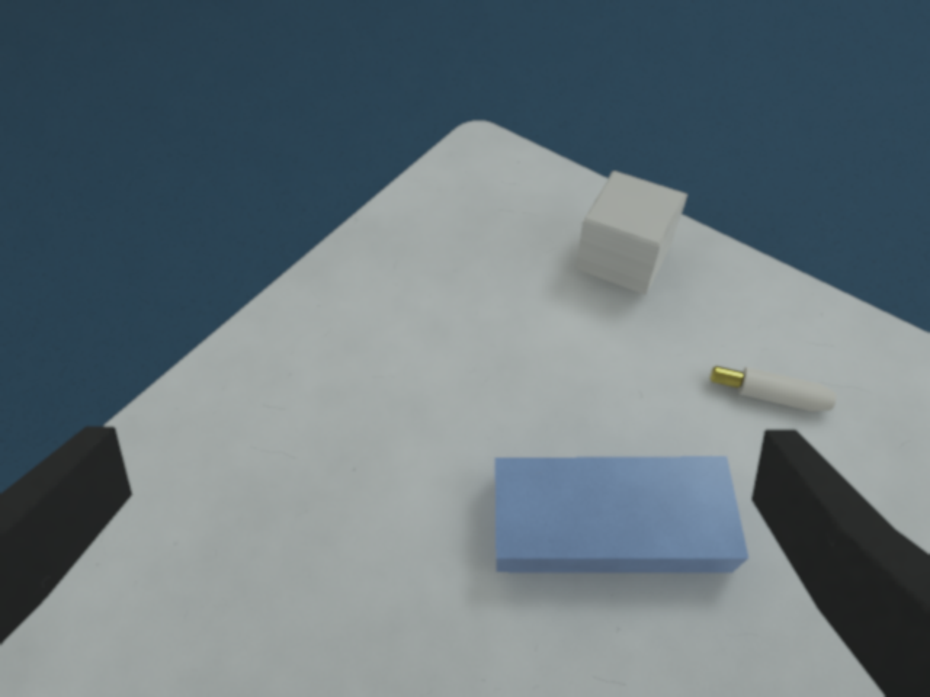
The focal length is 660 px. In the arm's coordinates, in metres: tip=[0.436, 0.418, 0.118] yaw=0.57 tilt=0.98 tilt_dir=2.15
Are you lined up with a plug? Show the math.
Plug: pixel (776, 388)
Spot straight below the gripper: (476, 646)
Error right in the image ≈ 0.133 m
Error up in the image ≈ 0.105 m
Image right, in the arm's axes = (cos(yaw), sin(yaw)) = (cos(0.57), sin(0.57)) = (0.842, 0.540)
Image up, in the arm's axes = (-sin(yaw), cos(yaw)) = (-0.540, 0.842)
Move = error right * image right + error up * image up = 0.133 * (0.842, 0.540) + 0.105 * (-0.540, 0.842) = (0.055, 0.160) m
Target = tip + move = (0.436, 0.418) + (0.055, 0.160) = (0.491, 0.578) m
Distance to move = sqrt(0.055^2 + 0.160^2) = 0.169 m
Lined up (within 0.02 m)? 0.169 >= 0.02, so no
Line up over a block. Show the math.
Block: pixel (618, 514)
Spot straight below the gripper: (476, 646)
Error right in the image ≈ 0.056 m
Error up in the image ≈ 0.044 m
Image right, in the arm's axes = (cos(yaw), sin(yaw)) = (cos(0.57), sin(0.57)) = (0.842, 0.540)
Image up, in the arm's axes = (-sin(yaw), cos(yaw)) = (-0.540, 0.842)
Move = error right * image right + error up * image up = 0.056 * (0.842, 0.540) + 0.044 * (-0.540, 0.842) = (0.023, 0.067) m
Target = tip + move = (0.436, 0.418) + (0.023, 0.067) = (0.459, 0.485) m
Distance to move = sqrt(0.023^2 + 0.067^2) = 0.071 m
Lined up already (within 0.02 m)? 0.071 >= 0.02, so no
